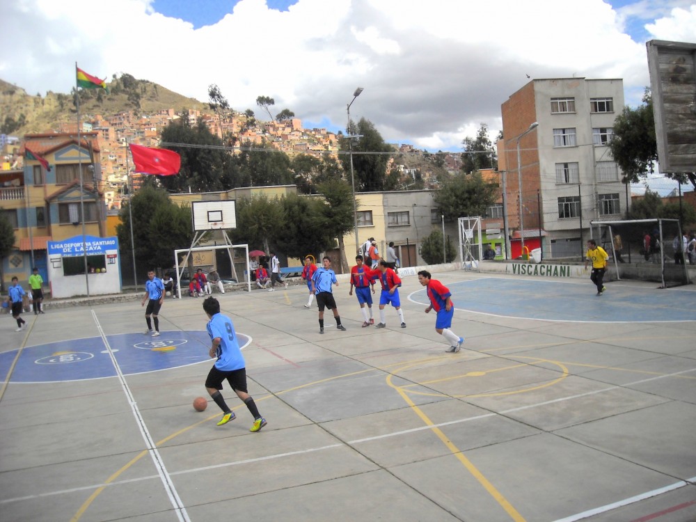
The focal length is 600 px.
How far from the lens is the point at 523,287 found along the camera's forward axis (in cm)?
2394

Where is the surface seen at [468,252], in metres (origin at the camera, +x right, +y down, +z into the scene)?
(7.01, -0.51, 35.25)

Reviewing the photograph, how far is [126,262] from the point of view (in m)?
48.8

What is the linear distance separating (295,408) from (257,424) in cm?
113

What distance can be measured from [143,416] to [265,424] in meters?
2.13

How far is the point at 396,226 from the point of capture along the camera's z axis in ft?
179

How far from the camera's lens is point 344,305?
21.8 metres

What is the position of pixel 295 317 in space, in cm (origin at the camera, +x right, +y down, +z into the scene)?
(-170, 184, 1956)

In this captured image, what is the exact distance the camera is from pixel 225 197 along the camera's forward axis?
56.8m

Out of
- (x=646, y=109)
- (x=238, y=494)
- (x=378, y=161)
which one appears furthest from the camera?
(x=378, y=161)

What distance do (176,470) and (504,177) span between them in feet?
109

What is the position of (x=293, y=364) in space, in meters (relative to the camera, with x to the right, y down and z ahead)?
(-1.10, 2.08, 12.14)

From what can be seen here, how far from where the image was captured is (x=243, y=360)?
8.12m

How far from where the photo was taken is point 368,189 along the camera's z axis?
70312 millimetres

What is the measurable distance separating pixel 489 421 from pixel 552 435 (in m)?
0.87

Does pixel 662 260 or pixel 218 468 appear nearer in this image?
pixel 218 468

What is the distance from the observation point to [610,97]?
2100 inches

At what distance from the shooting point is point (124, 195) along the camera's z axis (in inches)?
3029

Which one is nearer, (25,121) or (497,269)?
(25,121)

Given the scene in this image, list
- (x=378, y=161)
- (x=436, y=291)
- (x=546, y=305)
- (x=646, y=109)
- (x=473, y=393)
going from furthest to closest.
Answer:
(x=378, y=161), (x=646, y=109), (x=546, y=305), (x=436, y=291), (x=473, y=393)

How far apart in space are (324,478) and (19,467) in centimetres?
369

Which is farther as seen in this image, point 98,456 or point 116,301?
point 116,301

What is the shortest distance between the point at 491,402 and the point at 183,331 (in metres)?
12.0
